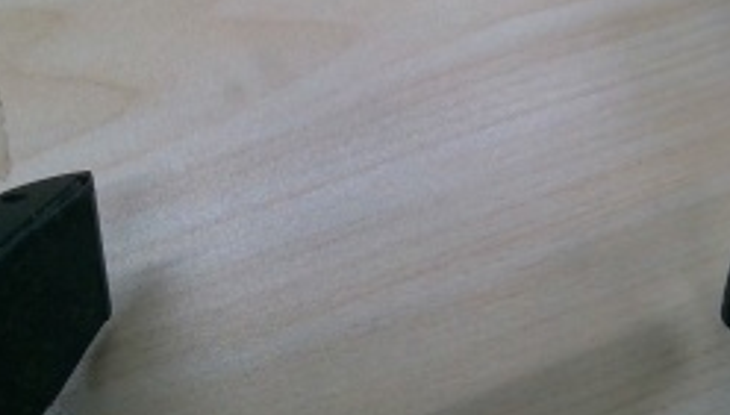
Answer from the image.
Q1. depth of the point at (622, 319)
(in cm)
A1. 10.5 cm.

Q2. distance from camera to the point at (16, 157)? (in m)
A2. 0.110 m.

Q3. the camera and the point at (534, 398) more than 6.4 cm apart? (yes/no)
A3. Yes.

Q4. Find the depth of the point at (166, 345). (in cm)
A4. 10.0 cm.

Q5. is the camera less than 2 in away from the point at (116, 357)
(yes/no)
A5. No.

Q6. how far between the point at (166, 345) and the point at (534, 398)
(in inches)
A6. 2.3 in.

